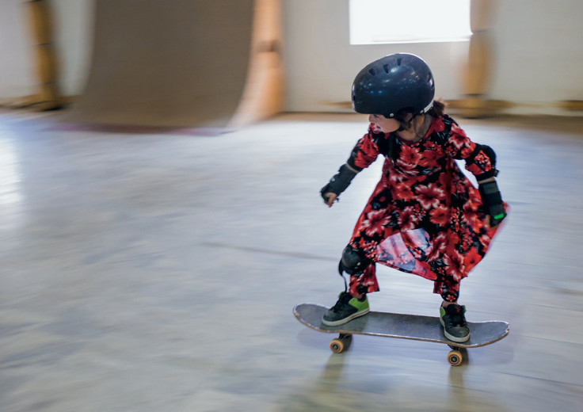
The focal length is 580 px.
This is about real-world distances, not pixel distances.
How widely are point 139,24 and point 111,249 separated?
14.7 feet

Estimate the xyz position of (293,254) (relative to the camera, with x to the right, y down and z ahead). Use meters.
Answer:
(0.01, 0.21, 2.54)

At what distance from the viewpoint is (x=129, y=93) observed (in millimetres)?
6355

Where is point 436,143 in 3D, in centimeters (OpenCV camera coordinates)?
(40, -17, 160)

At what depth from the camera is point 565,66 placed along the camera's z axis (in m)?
5.32

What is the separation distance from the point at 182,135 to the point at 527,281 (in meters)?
3.84

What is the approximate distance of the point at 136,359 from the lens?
1.77 m

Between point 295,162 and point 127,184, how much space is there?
1190mm

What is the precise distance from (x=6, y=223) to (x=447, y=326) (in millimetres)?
2501

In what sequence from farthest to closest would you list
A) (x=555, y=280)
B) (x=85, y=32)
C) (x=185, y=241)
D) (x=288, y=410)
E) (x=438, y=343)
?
(x=85, y=32), (x=185, y=241), (x=555, y=280), (x=438, y=343), (x=288, y=410)

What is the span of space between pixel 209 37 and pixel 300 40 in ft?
3.23

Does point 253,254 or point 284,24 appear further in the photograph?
point 284,24

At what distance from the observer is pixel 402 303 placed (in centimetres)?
205

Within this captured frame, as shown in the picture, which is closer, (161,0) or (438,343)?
(438,343)

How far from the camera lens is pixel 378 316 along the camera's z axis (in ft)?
5.96

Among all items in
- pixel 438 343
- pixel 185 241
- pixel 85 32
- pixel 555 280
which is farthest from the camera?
pixel 85 32

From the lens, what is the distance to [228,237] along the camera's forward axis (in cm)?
277

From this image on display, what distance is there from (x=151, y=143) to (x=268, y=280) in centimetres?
314

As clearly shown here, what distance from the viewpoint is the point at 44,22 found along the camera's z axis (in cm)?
736

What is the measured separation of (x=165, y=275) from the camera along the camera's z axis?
2.38 metres

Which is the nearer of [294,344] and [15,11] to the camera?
[294,344]

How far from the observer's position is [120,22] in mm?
6613

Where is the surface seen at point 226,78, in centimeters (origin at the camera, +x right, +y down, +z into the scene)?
(-66, -131, 594)
